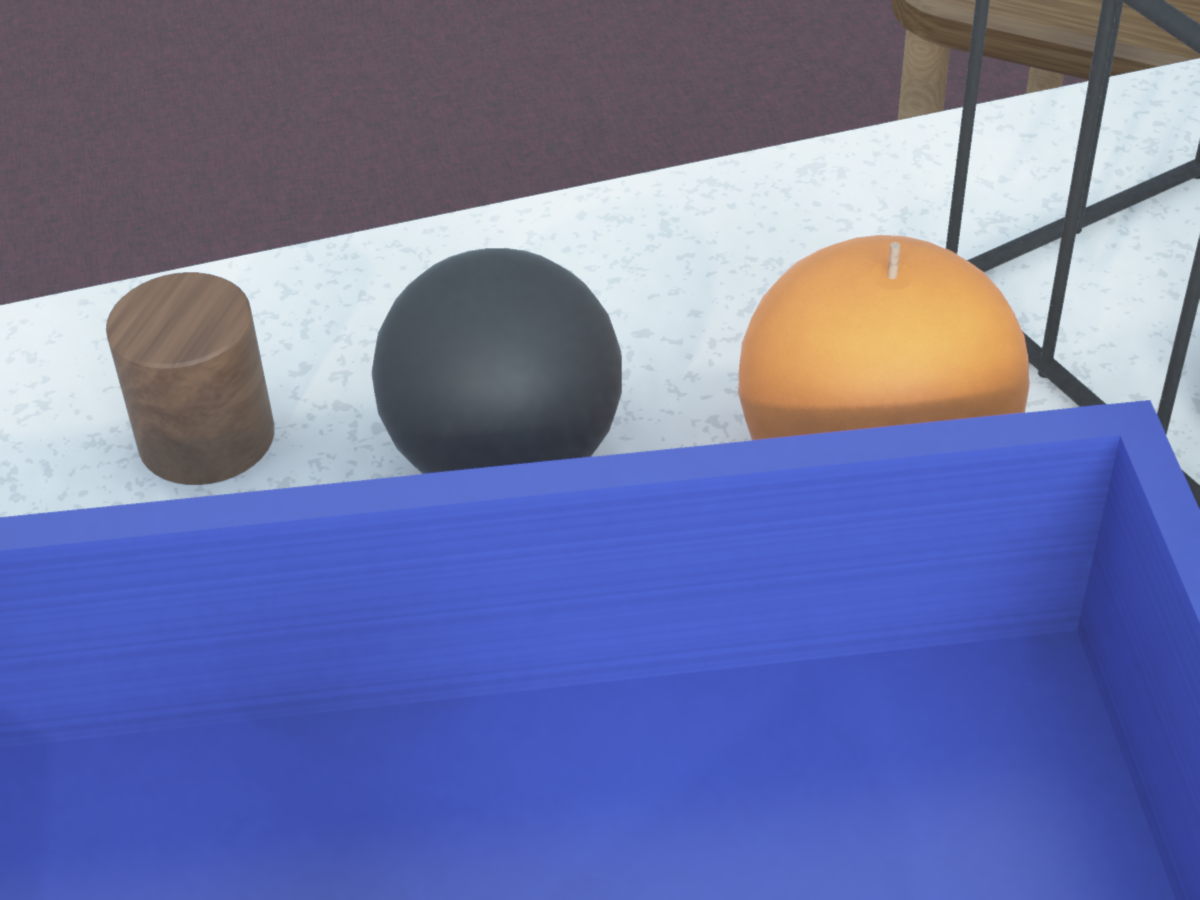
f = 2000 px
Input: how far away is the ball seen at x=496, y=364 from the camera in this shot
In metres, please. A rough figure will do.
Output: 0.52 m
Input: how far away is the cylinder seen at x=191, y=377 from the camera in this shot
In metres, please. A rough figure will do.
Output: 0.54 m
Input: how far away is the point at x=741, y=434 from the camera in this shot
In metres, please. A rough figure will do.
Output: 0.58 m
